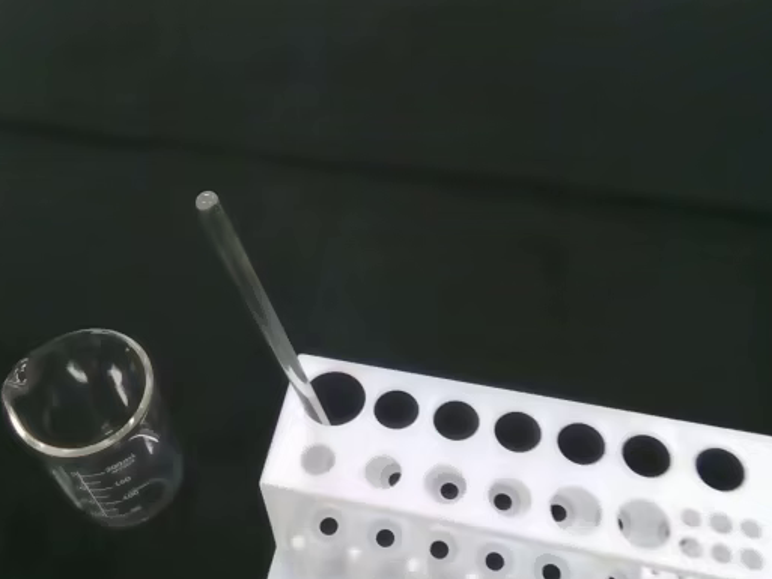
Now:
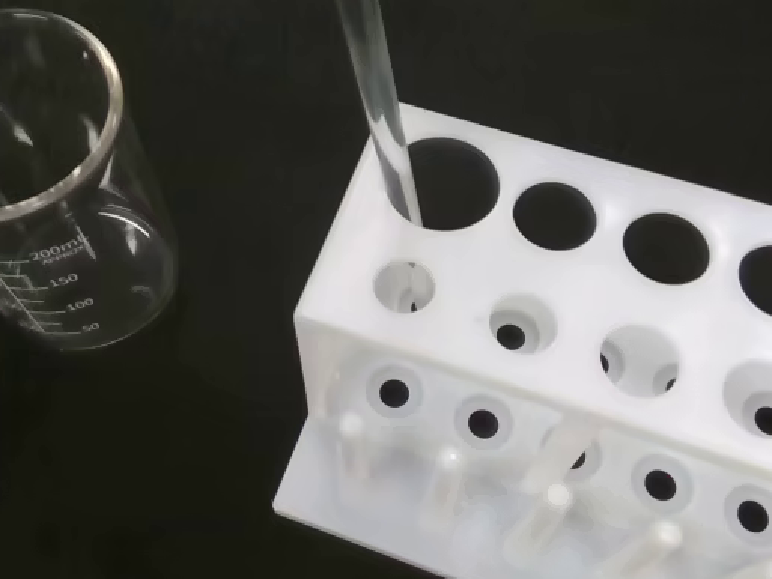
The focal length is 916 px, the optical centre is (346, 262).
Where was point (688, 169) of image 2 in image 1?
[498, 358]
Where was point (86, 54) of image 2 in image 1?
[127, 349]
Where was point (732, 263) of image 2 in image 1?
[489, 424]
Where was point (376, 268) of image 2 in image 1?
[302, 451]
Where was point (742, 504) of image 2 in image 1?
[544, 566]
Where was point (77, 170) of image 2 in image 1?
[131, 420]
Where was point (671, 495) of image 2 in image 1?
[501, 566]
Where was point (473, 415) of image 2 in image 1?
[379, 533]
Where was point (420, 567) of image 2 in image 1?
out of view
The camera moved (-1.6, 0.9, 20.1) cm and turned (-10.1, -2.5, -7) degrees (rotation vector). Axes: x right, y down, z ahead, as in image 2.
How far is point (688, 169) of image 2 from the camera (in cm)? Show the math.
Match in image 1: (498, 358)
Lens distortion: small
With the camera's turn undone = (498, 358) rotated by (10.1, 2.5, 7) degrees = (536, 217)
Parallax in x = 536 - 688 = -152 px
Pixels from centre = 536 - 346 = 190 px
Depth = (focal length * move right - pixels from centre * move ahead) / parallax = (916 * (-1.6) - 190 * 20.1) / (-152) = (-1465.6 - 3819) / (-152) = -5284.6 / (-152) = 34.8 cm
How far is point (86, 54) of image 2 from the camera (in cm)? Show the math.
Match in image 1: (127, 349)
Lens distortion: small
With the camera's turn undone = (127, 349) rotated by (10.1, 2.5, 7) degrees = (170, 163)
Parallax in y = 163 - 54 = 109 px
Pixels from centre = 163 - 262 = -99 px
Depth = (focal length * move down - pixels from centre * move ahead) / parallax = (916 * 0.9 - (-99) * 20.1) / 109 = (824.4 - (-1989.9)) / 109 = 2814.3 / 109 = 25.8 cm
